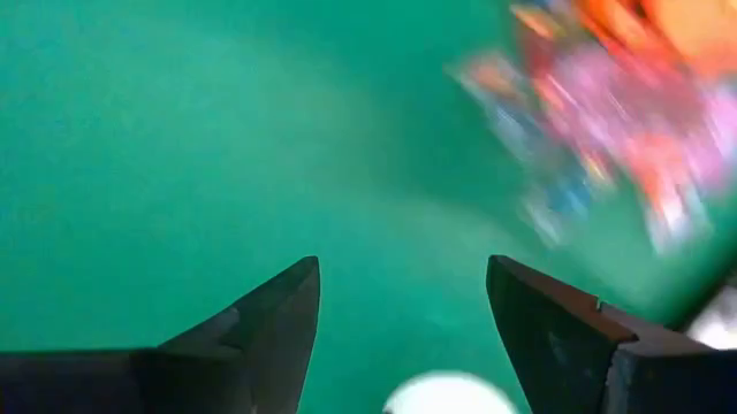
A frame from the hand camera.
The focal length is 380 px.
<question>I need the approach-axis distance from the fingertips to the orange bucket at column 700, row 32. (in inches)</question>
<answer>about 5.4 inches</answer>
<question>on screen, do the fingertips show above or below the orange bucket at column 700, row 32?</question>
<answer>below</answer>
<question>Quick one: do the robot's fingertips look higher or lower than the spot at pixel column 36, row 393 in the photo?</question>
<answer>higher</answer>
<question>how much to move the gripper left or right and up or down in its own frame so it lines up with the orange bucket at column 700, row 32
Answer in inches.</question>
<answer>right 6.8 inches, then up 2.9 inches</answer>
